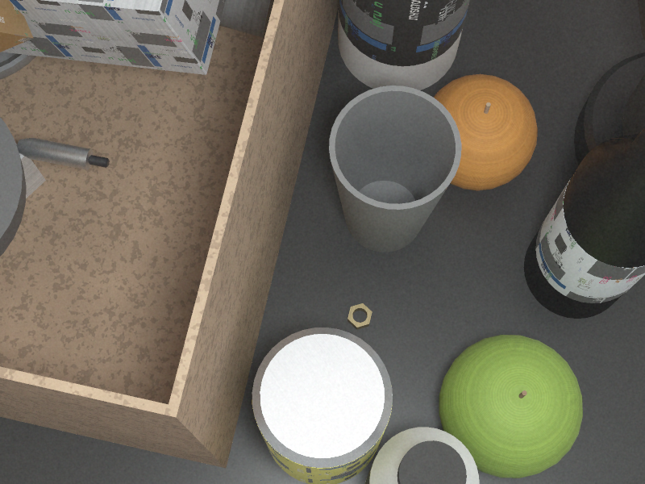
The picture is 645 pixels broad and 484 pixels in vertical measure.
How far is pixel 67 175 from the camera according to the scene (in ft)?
2.231

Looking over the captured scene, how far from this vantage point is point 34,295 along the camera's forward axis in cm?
65.9

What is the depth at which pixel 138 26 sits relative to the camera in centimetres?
53.6

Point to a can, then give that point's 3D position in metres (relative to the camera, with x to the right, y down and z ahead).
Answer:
[322,404], at (0.000, 0.075, 0.522)

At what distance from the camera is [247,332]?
1.964 ft

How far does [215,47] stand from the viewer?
70.3 centimetres

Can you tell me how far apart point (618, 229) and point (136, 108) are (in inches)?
12.45

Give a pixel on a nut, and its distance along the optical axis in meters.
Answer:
(359, 308), 0.654 meters

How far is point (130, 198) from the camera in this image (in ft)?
2.217

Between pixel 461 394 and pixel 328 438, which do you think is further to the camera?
pixel 461 394

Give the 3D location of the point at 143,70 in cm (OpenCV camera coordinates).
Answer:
(-11.1, -10.7, 69.9)

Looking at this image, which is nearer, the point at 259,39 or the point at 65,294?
the point at 65,294

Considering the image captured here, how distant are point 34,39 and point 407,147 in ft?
0.687

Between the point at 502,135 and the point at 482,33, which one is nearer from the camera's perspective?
the point at 502,135

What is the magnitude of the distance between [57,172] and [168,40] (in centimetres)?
16.9

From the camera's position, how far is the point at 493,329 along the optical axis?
656mm

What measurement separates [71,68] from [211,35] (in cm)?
15.8

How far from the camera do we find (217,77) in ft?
2.289

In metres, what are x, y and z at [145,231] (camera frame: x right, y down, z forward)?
(-0.106, -0.006, 0.670)
